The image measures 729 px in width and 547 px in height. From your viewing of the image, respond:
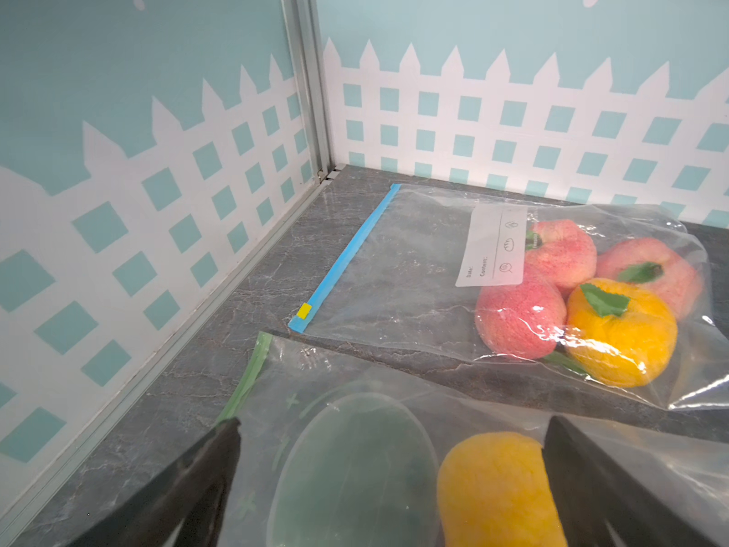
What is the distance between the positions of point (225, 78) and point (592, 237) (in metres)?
0.41

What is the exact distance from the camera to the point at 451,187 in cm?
43.1

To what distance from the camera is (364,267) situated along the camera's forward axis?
334mm

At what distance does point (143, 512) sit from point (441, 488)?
0.463ft

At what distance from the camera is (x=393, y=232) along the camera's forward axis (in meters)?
0.37

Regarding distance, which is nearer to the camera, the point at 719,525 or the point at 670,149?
the point at 719,525

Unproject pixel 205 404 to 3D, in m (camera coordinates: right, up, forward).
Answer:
(-0.120, -0.093, 0.248)

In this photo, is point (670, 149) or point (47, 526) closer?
point (47, 526)

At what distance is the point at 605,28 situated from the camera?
0.31 meters

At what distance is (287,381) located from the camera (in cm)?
25.3

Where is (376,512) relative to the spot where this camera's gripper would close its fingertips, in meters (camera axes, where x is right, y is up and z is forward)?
(-0.001, -0.088, 0.094)

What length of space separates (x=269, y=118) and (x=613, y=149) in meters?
0.47

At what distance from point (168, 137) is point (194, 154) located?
3.0 cm

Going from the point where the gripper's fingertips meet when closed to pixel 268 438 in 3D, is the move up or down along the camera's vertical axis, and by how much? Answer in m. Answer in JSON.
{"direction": "down", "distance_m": 0.061}

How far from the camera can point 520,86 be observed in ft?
1.24

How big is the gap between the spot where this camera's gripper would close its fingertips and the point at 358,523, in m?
0.13

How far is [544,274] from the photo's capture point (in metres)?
0.23

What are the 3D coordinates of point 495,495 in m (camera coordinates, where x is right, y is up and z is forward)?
(0.064, -0.100, 0.146)

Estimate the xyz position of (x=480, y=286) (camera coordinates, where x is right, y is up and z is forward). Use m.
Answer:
(0.093, -0.010, 0.238)

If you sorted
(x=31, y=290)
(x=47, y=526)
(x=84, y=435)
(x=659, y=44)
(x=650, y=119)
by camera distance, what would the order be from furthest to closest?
(x=650, y=119) → (x=659, y=44) → (x=84, y=435) → (x=31, y=290) → (x=47, y=526)

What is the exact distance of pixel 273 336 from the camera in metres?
0.28

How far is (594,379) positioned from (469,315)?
4.11 inches

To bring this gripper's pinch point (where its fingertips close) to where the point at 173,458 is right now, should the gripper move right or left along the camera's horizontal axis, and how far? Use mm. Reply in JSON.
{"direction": "left", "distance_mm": 137}

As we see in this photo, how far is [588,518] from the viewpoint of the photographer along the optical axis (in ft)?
0.24

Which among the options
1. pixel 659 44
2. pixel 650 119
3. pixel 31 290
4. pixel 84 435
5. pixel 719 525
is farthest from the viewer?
pixel 650 119

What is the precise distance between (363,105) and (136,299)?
376mm

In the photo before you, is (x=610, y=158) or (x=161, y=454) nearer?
(x=161, y=454)
